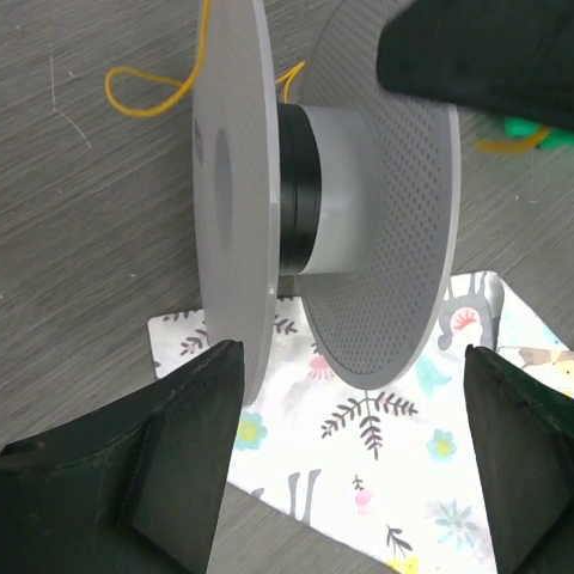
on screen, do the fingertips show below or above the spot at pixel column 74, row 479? above
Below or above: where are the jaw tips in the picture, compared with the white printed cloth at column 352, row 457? above
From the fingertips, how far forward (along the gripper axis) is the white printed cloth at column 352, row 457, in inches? 2.4in
